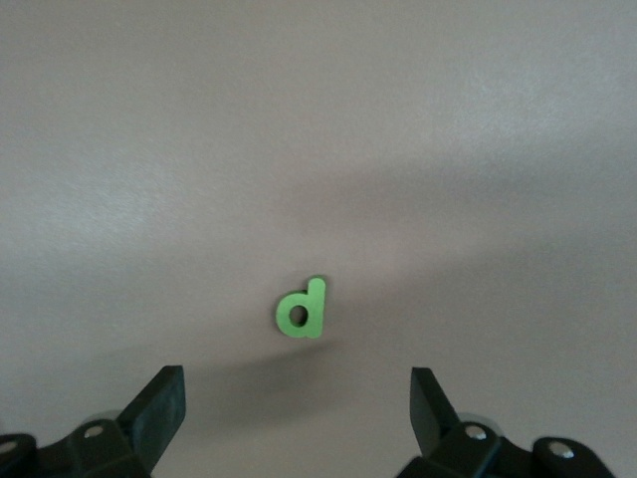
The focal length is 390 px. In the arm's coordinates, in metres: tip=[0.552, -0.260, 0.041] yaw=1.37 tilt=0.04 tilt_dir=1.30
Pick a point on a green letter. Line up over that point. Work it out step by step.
Green letter: pixel (313, 299)
Going straight down, the gripper lands at: (299, 347)
Error right in the image ≈ 0.008 m
Error up in the image ≈ 0.029 m
Image right, in the arm's axes = (cos(yaw), sin(yaw)) = (cos(1.37), sin(1.37)) = (0.199, 0.980)
Image up, in the arm's axes = (-sin(yaw), cos(yaw)) = (-0.980, 0.199)
Move = error right × image right + error up × image up = 0.008 × (0.199, 0.980) + 0.029 × (-0.980, 0.199) = (-0.027, 0.014) m
New position = tip + move = (0.552, -0.260) + (-0.027, 0.014) = (0.525, -0.246) m
Length of the move = √((-0.027)² + 0.014²) = 0.030 m
Already lined up (within 0.02 m)? 0.030 ≥ 0.02, so no
